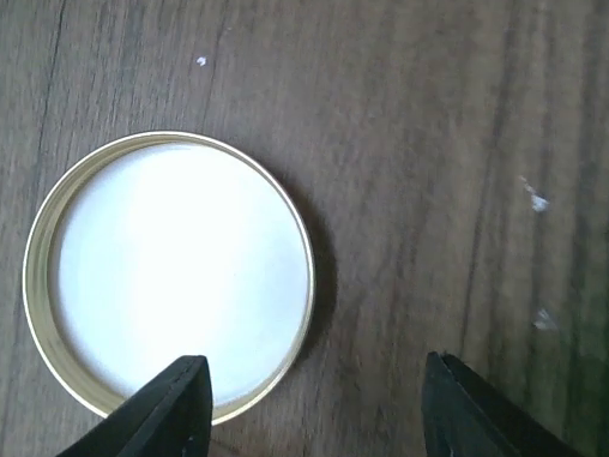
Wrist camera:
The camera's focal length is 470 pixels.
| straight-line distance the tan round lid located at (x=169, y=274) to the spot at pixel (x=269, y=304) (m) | 0.03 |
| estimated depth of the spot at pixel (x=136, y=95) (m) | 0.15 |
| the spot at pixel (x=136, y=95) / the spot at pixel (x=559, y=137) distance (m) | 0.13 |
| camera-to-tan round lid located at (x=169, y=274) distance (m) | 0.14 |
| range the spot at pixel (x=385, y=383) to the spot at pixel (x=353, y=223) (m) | 0.05 |
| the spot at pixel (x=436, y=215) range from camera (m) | 0.14 |
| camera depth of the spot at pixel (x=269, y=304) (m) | 0.14 |
